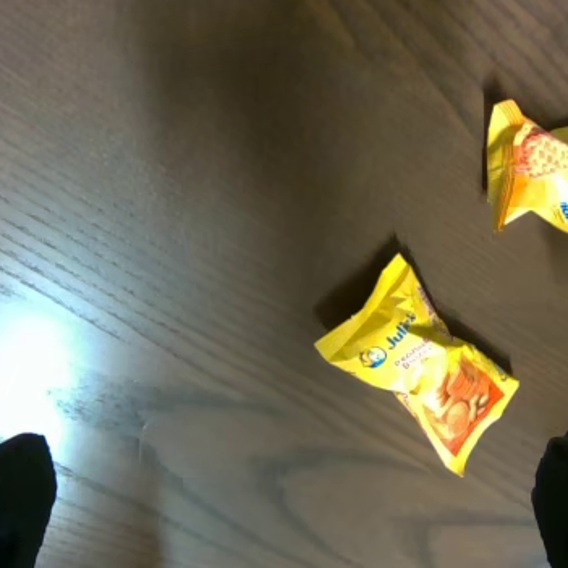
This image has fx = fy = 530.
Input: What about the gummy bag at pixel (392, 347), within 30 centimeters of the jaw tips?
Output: yes
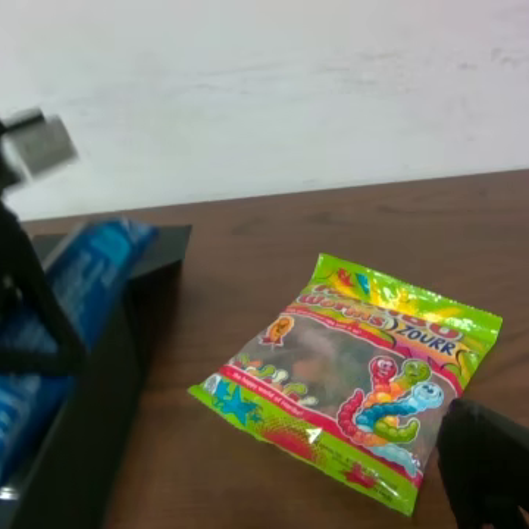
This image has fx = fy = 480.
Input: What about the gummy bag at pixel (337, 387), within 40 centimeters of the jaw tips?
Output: yes
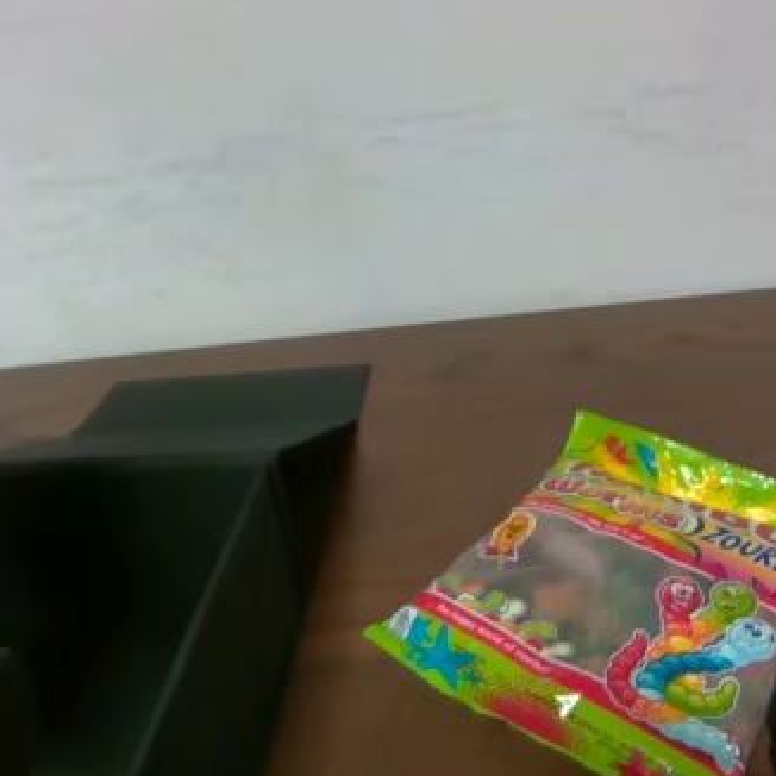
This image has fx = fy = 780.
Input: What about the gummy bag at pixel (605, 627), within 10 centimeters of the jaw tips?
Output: no
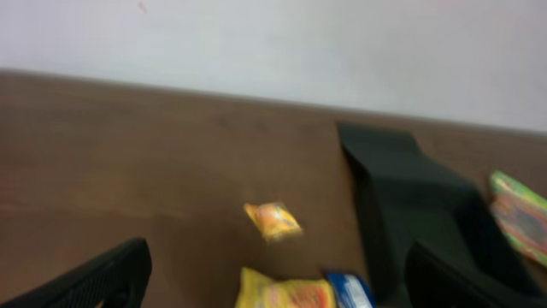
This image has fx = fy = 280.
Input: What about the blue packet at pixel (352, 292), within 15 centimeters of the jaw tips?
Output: no
